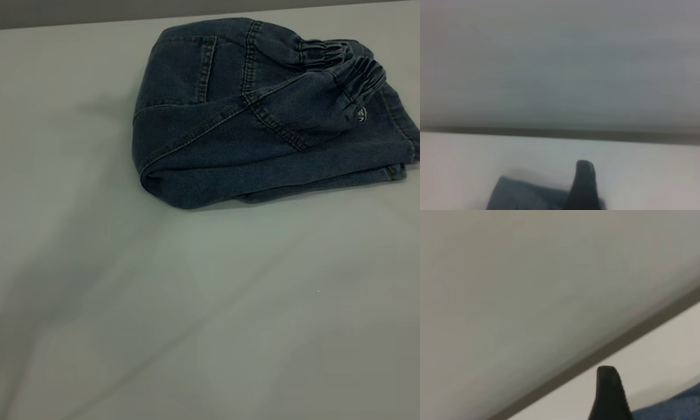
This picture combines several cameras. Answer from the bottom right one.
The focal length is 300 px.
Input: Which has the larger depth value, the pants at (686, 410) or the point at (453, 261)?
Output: The pants at (686, 410).
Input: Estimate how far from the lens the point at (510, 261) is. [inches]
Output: 16.8 in.
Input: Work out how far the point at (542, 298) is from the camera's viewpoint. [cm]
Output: 49.5 cm.
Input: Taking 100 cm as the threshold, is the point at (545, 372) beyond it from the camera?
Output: No.
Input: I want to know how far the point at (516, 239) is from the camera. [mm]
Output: 404 mm.
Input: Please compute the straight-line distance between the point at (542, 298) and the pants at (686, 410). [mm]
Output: 310 mm.
